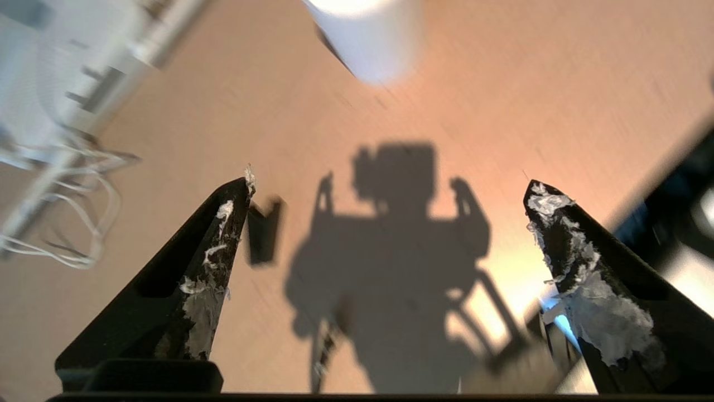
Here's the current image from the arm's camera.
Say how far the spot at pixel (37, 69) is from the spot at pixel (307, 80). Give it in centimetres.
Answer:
Approximately 33.0 centimeters.
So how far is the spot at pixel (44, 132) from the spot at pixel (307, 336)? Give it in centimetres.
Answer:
Approximately 38.8 centimeters.
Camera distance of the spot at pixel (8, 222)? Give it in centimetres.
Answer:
Approximately 42.3 centimeters.
